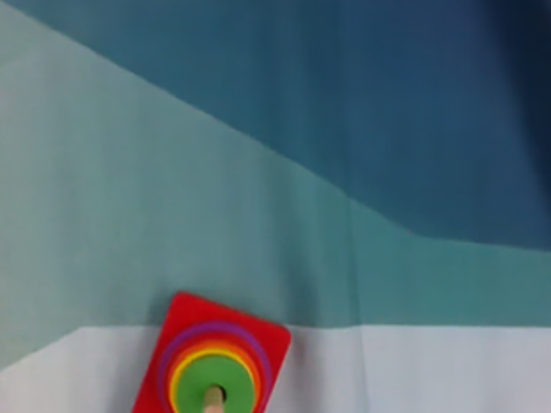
How far from the camera would you say pixel 550,252 is in inches? No need to be exact.

16

Distance between pixel 550,252 and pixel 50,4 please
In inches, please. No need to be exact.

10

What's the z-distance of pixel 142,62 from the camera in inches? No need to be exact.

15

If I'm looking through this camera, how far away is pixel 232,156 in inches? No need to be exact.

15

I want to know how far pixel 50,4 is from the camera. In inches, please. No need to be exact.

14

Let me know whether pixel 211,117 is farther from the camera than 20 inches.

no

What's the distance from my viewpoint to pixel 71,233 in inches? No need to be exact.

15

How far does pixel 240,225 lie from the point of view of this shot in inches? No need to be exact.

15

